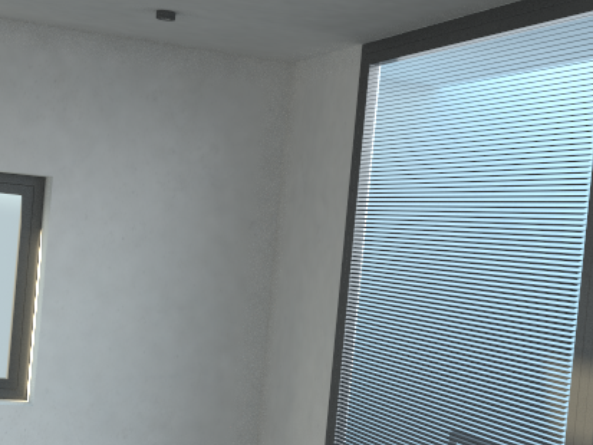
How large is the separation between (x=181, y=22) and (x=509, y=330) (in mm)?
2184

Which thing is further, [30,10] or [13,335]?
[13,335]

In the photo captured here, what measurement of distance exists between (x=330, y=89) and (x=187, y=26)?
0.75 metres

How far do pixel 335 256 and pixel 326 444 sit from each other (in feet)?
2.78

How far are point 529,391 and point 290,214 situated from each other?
242cm

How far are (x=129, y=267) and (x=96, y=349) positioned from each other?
429mm

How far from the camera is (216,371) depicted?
253 inches

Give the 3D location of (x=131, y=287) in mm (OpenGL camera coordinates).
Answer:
(-807, -322, -6272)

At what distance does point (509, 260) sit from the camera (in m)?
4.34

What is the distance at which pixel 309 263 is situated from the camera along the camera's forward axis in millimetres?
6056

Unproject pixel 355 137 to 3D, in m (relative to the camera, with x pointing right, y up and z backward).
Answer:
(0.26, 0.38, -5.68)

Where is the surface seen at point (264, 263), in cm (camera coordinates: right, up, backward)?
(-16, -21, -652)

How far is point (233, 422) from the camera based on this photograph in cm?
647

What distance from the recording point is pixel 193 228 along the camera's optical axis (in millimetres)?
6377

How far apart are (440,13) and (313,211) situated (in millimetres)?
1508

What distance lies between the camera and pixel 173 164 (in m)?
6.34

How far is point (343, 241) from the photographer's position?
18.7 ft

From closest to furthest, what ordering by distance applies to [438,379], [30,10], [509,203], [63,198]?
1. [509,203]
2. [438,379]
3. [30,10]
4. [63,198]

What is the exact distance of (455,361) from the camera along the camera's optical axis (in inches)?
183

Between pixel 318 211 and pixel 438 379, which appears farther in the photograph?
pixel 318 211

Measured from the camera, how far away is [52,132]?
6128 millimetres

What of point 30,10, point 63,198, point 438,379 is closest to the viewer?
point 438,379

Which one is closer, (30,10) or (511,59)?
(511,59)
